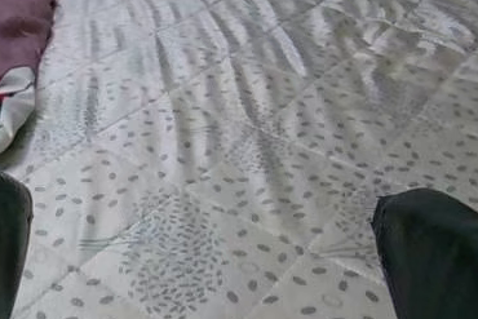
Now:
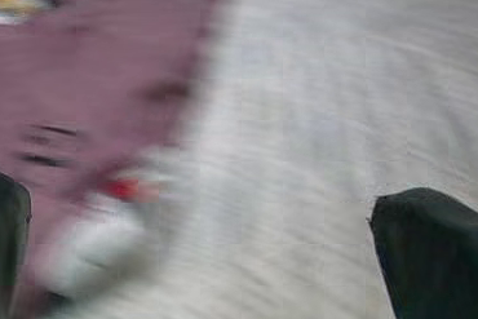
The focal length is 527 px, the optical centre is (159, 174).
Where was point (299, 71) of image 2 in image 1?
[133, 6]
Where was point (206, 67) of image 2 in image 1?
[52, 11]
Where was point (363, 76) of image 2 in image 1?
[186, 5]
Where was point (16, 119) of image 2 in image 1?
out of view
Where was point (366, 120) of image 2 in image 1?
[188, 36]
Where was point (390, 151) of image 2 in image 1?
[207, 55]
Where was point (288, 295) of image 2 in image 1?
[129, 158]
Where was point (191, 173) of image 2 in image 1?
[45, 90]
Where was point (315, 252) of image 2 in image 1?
[149, 129]
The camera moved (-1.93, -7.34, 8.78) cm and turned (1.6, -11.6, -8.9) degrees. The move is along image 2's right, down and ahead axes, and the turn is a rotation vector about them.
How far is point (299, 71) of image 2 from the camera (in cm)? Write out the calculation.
Match in image 1: (133, 6)
Lens distortion: small
With the camera's turn undone = (133, 6) rotated by (-1.6, 11.6, 8.9) degrees = (265, 26)
Disparity in y = 26 - 71 = -45 px
Pixels from centre = 26 - 174 = -148 px
Depth = (focal length * move down - pixels from centre * move ahead) / disparity = (527 * (-7.34) - (-148) * 8.78) / (-45) = (-3868.18 - (-1299.44)) / (-45) = -2568.74 / (-45) = 57.1 cm
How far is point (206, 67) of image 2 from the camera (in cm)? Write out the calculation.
Match in image 1: (52, 11)
Lens distortion: small
With the camera's turn undone = (52, 11) rotated by (-1.6, 11.6, 8.9) degrees = (185, 23)
Disparity in y = 23 - 67 = -44 px
Pixels from centre = 23 - 174 = -151 px
Depth = (focal length * move down - pixels from centre * move ahead) / disparity = (527 * (-7.34) - (-151) * 8.78) / (-44) = (-3868.18 - (-1325.78)) / (-44) = -2542.4 / (-44) = 57.8 cm
